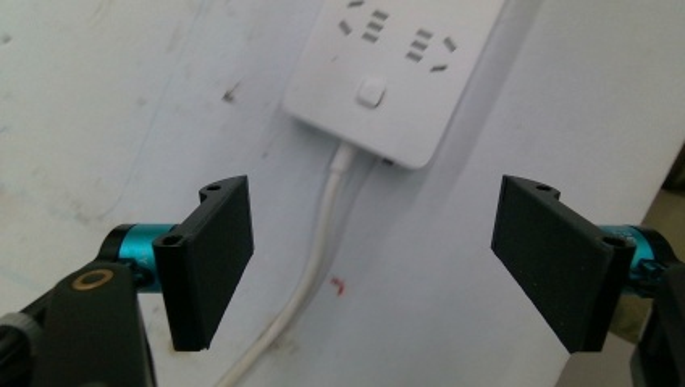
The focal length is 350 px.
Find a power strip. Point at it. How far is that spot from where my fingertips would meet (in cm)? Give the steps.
Where the fingertips would meet: pixel (372, 216), depth ≈ 11.4 cm
Power strip: pixel (388, 60), depth ≈ 18.5 cm
Ahead = object depth - fingertip depth = 18.5 - 11.4 = 7.1 cm
Right of the fingertips ≈ 1.5 cm
Down from the fingertips ≈ -7.8 cm
Straight-line distance = √(ahead² + right² + down²) = √(7.1² + 1.5² + (-7.8)²) = 10.7 cm
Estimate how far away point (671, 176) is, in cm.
20.5
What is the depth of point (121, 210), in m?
0.229
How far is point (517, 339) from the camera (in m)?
0.214
